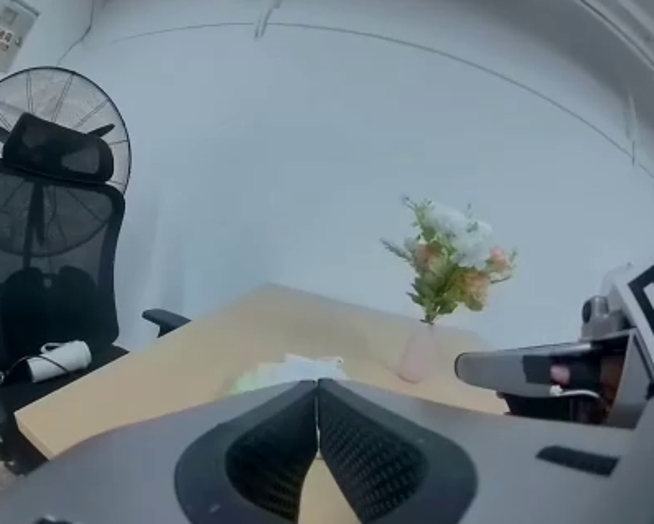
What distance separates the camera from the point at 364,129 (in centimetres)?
107.7

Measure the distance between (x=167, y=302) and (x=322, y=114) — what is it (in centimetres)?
122.4

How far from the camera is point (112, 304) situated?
2.239 ft

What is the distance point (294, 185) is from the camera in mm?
1098

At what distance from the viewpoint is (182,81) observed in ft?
3.604

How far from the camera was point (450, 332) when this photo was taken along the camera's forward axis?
0.987m

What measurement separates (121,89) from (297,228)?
1518 millimetres

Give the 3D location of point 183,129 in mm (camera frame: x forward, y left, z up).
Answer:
(1109, 751, 707)

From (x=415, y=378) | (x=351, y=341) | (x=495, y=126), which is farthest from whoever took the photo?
(x=495, y=126)

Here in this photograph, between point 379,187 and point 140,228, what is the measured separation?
124.6 cm

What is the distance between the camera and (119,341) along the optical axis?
3.839 ft

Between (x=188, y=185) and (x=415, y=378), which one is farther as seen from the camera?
(x=188, y=185)

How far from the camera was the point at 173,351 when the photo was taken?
1.136ft

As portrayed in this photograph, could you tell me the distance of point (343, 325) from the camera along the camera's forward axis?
2.450 feet

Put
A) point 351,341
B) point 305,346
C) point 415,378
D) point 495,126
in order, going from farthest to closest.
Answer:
point 495,126, point 351,341, point 305,346, point 415,378

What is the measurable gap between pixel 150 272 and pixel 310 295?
87.2cm

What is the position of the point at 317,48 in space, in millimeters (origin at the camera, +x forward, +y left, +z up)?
(1070, 42, 1121)

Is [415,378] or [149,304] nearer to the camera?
[415,378]

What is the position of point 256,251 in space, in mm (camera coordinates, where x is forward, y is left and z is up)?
(1116, 327, 50)

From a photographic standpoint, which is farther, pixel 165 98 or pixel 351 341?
pixel 165 98

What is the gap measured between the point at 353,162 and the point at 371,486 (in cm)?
115.1

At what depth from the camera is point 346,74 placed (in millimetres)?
1071

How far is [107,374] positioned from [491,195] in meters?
1.436
